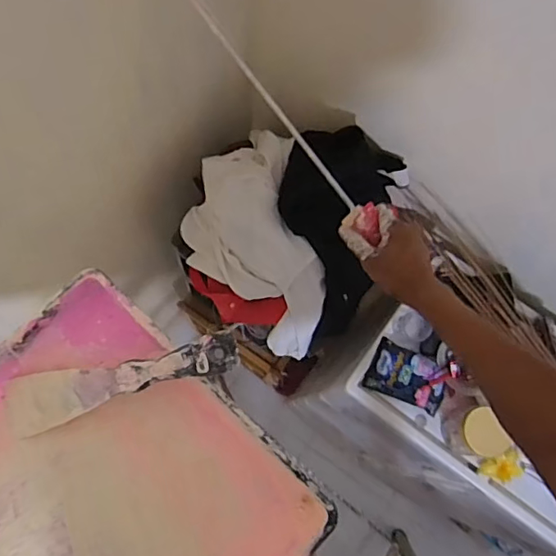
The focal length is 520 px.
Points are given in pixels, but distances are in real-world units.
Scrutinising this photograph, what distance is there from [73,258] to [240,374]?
115.2 cm

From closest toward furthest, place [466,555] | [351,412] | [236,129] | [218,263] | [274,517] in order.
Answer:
[274,517] → [218,263] → [236,129] → [351,412] → [466,555]

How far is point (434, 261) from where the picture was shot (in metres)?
1.094

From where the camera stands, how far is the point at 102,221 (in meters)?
1.109

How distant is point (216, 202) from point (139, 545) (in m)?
0.688

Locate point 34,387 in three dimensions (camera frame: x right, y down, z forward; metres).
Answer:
(-0.203, 0.091, 0.414)

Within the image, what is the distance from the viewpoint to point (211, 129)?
1.155 metres

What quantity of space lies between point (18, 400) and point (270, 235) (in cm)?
59.5

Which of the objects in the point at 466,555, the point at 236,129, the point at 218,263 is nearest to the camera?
the point at 218,263

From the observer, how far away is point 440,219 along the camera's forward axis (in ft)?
3.633

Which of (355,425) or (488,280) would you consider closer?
(488,280)

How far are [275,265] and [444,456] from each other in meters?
0.519

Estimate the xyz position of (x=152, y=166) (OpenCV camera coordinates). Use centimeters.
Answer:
(-28.1, -24.7, 114.8)

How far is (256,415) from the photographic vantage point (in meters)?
2.145

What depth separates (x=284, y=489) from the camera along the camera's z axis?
391 millimetres

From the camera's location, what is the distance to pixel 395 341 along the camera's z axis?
108.7 cm

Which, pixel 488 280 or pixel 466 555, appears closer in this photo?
pixel 488 280

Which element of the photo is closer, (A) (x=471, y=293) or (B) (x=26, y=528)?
(B) (x=26, y=528)

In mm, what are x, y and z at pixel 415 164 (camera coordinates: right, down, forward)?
(274, -227, 1074)

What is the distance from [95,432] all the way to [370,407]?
0.741 metres

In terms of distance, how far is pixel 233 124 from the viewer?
1.162 meters

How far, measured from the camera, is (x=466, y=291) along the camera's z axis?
3.468 feet

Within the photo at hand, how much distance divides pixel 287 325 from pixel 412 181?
0.396 meters
